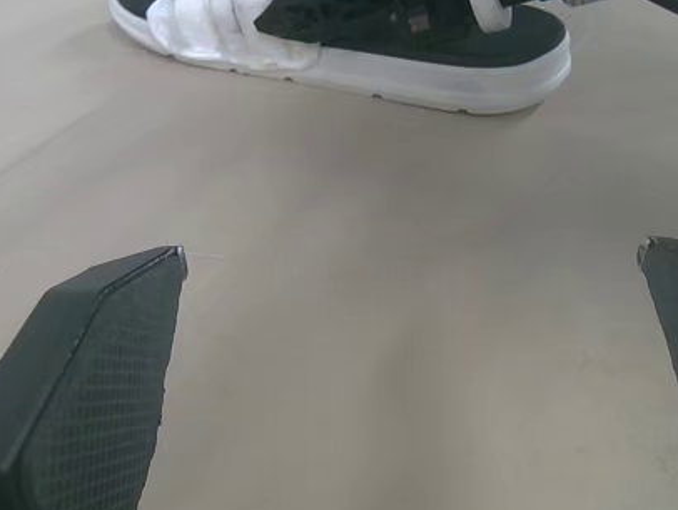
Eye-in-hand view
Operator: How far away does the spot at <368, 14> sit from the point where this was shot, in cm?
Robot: 28.1 cm.
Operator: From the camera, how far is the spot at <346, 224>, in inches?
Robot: 9.8 in.
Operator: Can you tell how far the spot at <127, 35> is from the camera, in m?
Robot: 0.402 m.
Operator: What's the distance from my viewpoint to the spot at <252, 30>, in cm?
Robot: 32.1 cm.
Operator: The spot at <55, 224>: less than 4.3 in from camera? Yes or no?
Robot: No.
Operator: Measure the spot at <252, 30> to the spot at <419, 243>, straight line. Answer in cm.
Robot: 15.1 cm.
